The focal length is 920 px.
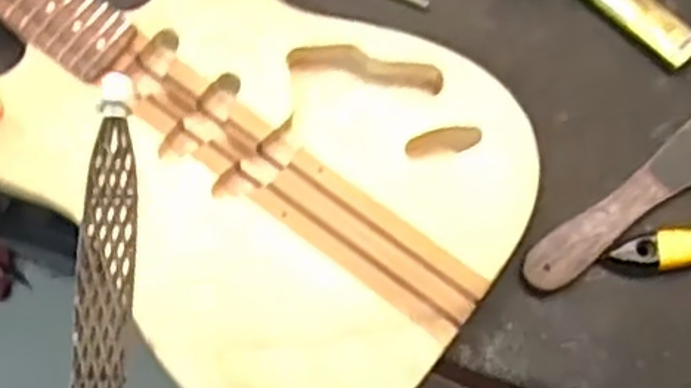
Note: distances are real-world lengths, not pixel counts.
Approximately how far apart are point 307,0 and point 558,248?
0.28 meters

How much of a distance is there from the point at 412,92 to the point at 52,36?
28.0 cm

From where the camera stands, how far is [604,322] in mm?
685

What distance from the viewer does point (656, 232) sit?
2.285ft

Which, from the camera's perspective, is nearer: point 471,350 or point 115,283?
point 115,283

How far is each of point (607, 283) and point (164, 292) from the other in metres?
0.32

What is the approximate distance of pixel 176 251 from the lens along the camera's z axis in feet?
2.11

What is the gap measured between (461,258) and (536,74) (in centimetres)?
17.2

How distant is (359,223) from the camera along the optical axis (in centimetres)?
66.5

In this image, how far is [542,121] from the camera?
0.72m

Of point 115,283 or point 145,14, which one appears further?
point 145,14

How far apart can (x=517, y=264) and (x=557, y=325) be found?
52 millimetres

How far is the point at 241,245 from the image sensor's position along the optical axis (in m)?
0.65

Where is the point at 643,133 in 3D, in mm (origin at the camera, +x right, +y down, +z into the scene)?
(231, -48, 733)

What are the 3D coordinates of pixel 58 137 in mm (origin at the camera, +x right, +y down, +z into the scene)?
(-214, -42, 675)

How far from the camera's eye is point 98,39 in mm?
690

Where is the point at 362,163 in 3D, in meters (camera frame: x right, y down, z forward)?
(0.012, -0.023, 0.688)

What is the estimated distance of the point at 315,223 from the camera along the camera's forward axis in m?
0.67

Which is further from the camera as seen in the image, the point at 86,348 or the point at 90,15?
the point at 90,15

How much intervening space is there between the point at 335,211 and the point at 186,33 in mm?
184

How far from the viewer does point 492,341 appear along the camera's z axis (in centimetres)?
67.6
